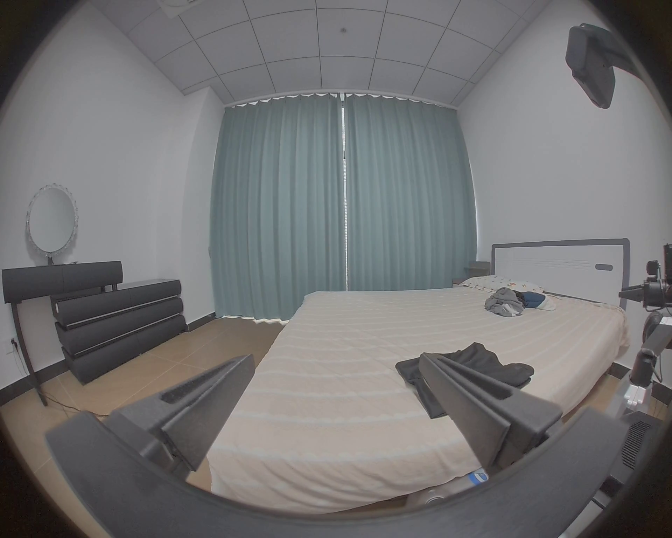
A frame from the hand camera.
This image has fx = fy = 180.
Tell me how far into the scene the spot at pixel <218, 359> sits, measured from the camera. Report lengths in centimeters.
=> Approx. 111.6 centimeters
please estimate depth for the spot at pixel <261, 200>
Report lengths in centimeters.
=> Approx. 189.6 centimeters
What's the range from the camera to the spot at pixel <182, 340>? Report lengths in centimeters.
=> Approx. 130.2 centimeters
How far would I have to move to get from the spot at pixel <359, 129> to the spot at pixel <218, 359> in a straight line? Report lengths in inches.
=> Approx. 107.1 inches
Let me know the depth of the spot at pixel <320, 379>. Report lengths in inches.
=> Approx. 16.4 inches
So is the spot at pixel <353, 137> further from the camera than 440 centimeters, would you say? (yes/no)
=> No
